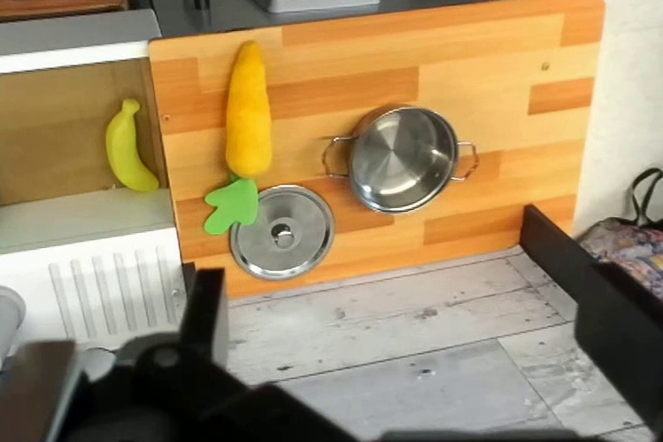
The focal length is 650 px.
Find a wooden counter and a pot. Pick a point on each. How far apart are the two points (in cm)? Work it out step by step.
Wooden counter: pixel (491, 49), depth ≈ 56.7 cm
Pot: pixel (404, 159), depth ≈ 57.2 cm
Offset across the image ≈ 12.2 cm
Depth offset = 57.2 - 56.7 = 0.5 cm
Total distance = √(offset across the image² + depth offset²) = √(12.2² + 0.5²) = 12.2 cm
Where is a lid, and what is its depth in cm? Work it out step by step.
Location: (296, 255)
Opposite edges: (251, 274), (317, 194)
Size in pixels = √((317 - 251)² + (274 - 194)²) = 104 px
True size ≈ 9.5 cm
Distance = focal length · true size / size in pixels = 650 · 9.5 / 104 = 59.4 cm
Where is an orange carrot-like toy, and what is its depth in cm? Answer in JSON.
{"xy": [249, 111], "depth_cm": 51.3}
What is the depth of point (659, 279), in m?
1.122
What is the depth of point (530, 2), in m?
0.553
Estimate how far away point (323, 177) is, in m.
0.581
